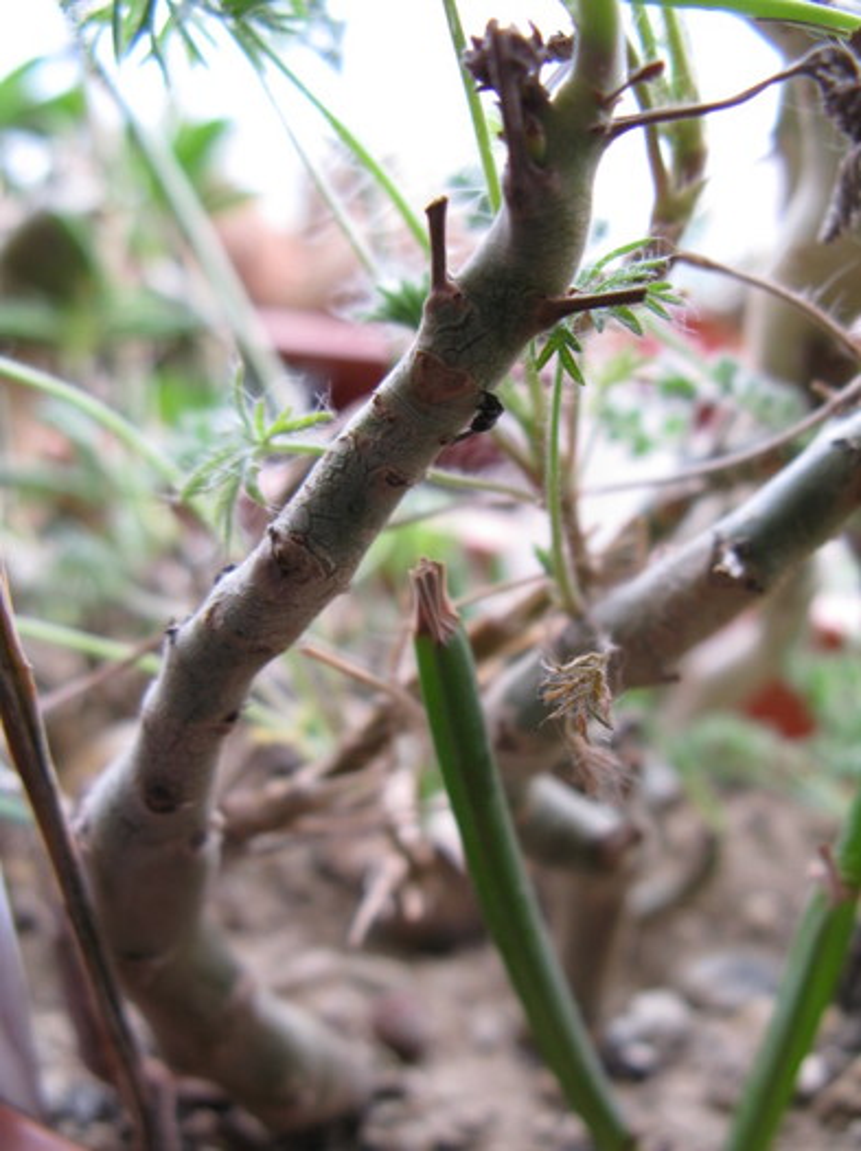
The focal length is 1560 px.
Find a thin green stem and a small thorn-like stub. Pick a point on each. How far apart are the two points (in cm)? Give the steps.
Thin green stem: at (559, 503), depth ≈ 21.6 cm
Small thorn-like stub: at (586, 303), depth ≈ 16.8 cm
Gap in the image plane ≈ 1.9 cm
Depth gap = 21.6 - 16.8 = 4.8 cm
Distance = √(gap in the image plane² + depth gap²) = √(1.9² + 4.8²) = 5.2 cm
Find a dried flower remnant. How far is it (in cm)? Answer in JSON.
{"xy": [518, 80], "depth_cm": 16.0}
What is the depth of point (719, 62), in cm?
21.0
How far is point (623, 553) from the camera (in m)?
0.260
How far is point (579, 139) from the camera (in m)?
0.165
